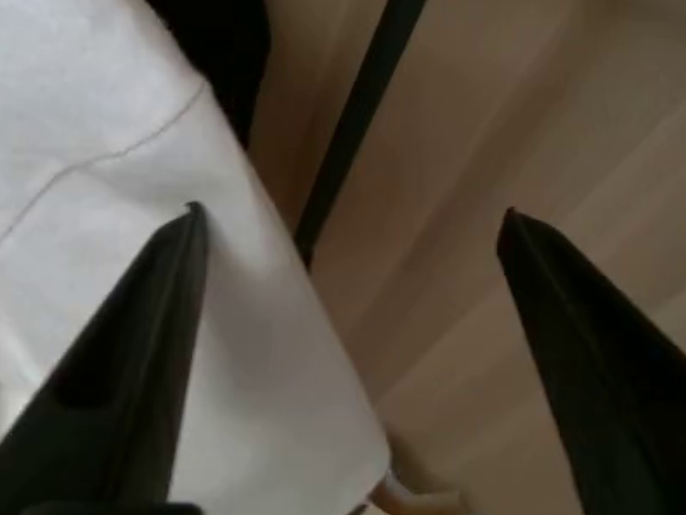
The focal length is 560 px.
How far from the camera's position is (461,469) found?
1.083 metres

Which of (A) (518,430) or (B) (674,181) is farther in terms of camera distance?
(A) (518,430)

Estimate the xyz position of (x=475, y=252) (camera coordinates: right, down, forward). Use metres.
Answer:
(0.169, -0.007, 0.725)

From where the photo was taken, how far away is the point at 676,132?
51.1cm

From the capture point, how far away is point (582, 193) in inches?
23.36

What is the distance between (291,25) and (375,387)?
64.8cm

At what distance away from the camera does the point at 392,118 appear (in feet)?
2.123

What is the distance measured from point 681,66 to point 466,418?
66.0 cm

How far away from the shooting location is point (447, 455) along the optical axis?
3.516ft

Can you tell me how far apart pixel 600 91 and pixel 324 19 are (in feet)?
0.946

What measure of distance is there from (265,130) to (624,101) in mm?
441

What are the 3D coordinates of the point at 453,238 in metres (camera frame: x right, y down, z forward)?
(0.141, -0.025, 0.727)

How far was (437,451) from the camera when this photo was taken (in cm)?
107.8

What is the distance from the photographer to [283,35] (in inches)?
25.41

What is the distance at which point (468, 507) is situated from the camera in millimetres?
1176

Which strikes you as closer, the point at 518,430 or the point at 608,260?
the point at 608,260

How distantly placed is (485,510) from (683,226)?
0.807m

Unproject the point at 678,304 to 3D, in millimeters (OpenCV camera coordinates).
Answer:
(369, 51, 628)

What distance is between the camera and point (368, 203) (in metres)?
0.753

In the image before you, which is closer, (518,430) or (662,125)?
(662,125)

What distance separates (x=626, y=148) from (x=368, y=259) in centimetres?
38.1
